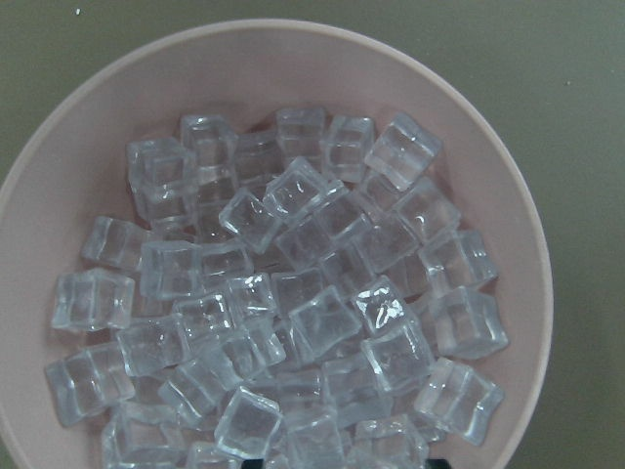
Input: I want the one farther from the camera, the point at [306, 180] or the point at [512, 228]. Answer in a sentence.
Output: The point at [306, 180] is the more distant one.
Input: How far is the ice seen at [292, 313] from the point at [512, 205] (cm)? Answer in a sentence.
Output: That's roughly 10.1 cm.
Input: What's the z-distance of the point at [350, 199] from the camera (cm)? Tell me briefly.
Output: Close to 21.1 cm.
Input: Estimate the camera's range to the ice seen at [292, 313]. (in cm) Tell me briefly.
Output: Roughly 20.2 cm from the viewpoint.
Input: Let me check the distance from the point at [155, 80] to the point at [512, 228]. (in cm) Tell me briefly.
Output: Around 15.0 cm.
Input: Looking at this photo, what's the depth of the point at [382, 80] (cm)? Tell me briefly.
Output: 18.3 cm.
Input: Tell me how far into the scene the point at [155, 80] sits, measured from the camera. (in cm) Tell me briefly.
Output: About 17.3 cm from the camera.
